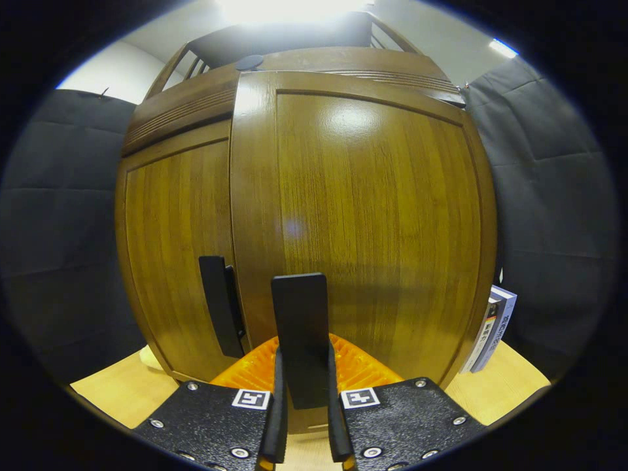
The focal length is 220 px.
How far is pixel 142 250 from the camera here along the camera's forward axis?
161 mm

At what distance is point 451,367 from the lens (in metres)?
0.154

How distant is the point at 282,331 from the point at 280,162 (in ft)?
0.390

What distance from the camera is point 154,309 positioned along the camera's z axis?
167 mm

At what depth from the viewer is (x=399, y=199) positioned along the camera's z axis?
0.463 ft

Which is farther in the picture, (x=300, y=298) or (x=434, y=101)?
(x=434, y=101)

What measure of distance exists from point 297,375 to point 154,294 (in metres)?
0.174

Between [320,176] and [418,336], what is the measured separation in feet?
0.566

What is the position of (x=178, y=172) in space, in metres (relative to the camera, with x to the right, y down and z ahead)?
(-0.124, -0.067, 0.155)

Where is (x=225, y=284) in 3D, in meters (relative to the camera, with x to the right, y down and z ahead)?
(-0.061, 0.038, 0.132)

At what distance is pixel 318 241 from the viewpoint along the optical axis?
0.139m

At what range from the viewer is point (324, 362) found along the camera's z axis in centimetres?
10.0

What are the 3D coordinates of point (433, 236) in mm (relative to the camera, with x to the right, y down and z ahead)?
(93, 0, 144)

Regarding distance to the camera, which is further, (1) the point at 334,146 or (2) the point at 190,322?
(2) the point at 190,322

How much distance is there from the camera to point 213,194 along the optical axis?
0.513ft

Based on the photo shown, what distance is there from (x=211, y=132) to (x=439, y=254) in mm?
227

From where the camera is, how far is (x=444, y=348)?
0.504ft

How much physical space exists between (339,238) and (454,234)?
99 millimetres

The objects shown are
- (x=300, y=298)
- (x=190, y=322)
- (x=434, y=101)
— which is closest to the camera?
(x=300, y=298)

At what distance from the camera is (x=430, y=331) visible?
151 mm

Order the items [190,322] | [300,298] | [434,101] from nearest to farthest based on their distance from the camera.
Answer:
[300,298] < [434,101] < [190,322]

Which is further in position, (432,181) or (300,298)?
(432,181)

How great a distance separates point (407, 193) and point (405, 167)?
23 millimetres
